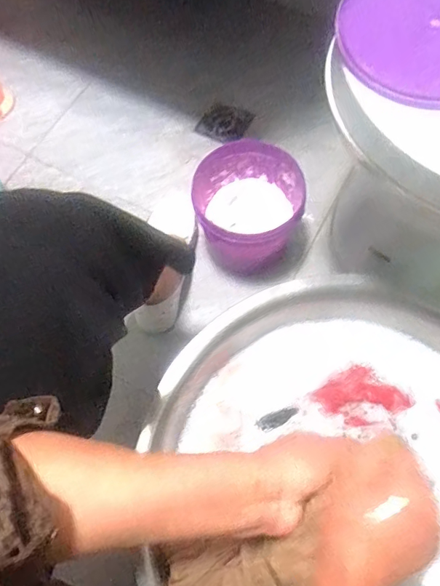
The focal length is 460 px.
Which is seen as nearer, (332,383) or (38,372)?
(38,372)

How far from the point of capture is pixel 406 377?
66.4 cm

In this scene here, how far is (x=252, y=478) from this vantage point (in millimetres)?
358

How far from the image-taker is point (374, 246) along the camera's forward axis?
2.392ft

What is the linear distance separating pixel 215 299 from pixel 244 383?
18.8cm

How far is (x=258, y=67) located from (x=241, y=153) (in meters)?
0.319

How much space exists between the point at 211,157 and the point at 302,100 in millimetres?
332

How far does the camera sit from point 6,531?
0.281 meters

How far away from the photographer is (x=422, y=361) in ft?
2.189

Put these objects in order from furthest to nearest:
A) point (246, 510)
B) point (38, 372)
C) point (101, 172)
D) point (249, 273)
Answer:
point (101, 172), point (249, 273), point (38, 372), point (246, 510)

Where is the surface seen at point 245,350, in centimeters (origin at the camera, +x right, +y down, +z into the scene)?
(3.9, 8.8, 69.5)

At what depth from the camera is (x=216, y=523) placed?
34.4cm

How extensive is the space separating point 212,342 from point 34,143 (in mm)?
671

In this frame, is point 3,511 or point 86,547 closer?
point 3,511

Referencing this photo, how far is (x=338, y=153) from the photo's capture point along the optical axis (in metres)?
0.934

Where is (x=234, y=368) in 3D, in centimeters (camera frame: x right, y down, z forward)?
(2.2, 11.4, 68.8)

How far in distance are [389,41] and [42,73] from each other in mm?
851

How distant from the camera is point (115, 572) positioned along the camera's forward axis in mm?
479

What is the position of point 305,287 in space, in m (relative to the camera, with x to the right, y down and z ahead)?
(0.120, -0.008, 0.642)

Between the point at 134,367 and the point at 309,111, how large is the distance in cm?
62.5

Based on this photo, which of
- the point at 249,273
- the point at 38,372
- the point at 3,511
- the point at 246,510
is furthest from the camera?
the point at 249,273

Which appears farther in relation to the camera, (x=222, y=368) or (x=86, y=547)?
(x=222, y=368)

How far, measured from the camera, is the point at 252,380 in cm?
67.9
